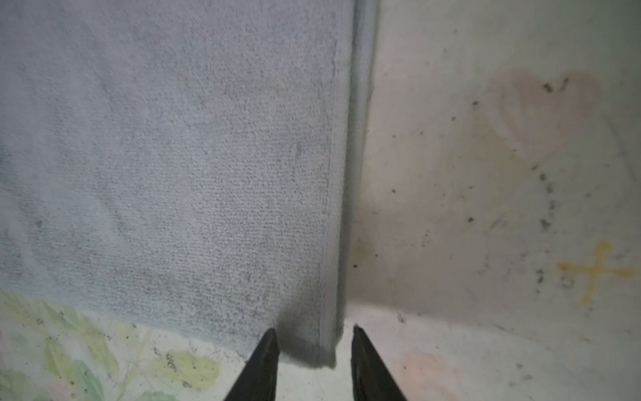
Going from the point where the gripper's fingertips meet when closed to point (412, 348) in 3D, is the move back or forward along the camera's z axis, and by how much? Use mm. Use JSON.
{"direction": "forward", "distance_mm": 20}

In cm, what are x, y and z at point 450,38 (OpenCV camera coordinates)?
(5.4, -6.4, 8.9)

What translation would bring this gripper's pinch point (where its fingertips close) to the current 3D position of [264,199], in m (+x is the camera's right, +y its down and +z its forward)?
(-0.022, -0.056, 0.008)

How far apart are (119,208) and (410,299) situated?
0.499ft

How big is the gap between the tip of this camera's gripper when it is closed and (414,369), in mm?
63

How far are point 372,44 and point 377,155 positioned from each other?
4.2 cm

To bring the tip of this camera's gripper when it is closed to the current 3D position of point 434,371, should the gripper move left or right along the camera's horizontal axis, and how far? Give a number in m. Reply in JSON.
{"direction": "right", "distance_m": 0.063}

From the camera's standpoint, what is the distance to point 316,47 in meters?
0.094

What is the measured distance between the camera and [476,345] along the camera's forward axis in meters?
0.108

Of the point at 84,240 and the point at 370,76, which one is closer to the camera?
the point at 370,76

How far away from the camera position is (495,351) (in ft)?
0.349

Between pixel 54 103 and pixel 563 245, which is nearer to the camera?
pixel 563 245

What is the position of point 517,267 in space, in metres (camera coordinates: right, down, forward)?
(0.089, 0.023, 0.098)

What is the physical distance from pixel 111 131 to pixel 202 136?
0.050 meters

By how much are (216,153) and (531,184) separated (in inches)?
5.29

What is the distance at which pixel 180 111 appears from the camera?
0.333 ft

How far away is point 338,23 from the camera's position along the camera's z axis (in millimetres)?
92

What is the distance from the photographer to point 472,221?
0.099 metres

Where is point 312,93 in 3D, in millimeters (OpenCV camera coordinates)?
(-1, -48, 96)

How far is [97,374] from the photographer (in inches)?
6.57

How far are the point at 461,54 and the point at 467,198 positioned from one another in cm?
5.4

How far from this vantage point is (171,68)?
0.100 metres

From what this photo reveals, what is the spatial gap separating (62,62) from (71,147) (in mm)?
38

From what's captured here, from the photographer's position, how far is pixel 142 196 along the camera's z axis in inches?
4.32
